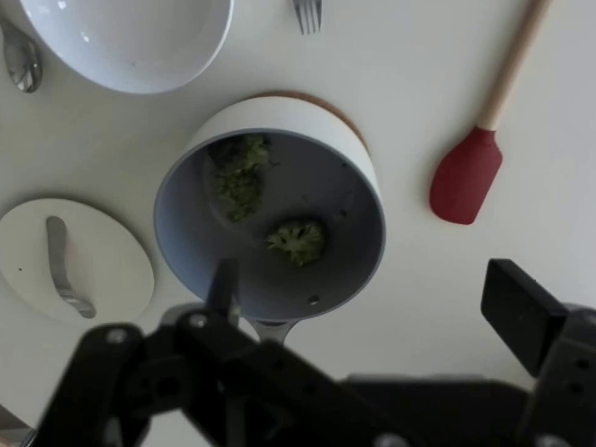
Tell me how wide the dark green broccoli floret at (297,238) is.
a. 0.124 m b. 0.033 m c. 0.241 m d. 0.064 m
d.
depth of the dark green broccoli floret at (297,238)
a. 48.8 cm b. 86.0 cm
a.
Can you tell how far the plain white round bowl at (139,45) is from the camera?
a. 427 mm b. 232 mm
a.
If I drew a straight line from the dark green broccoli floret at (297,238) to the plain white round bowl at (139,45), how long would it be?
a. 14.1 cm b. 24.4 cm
b.
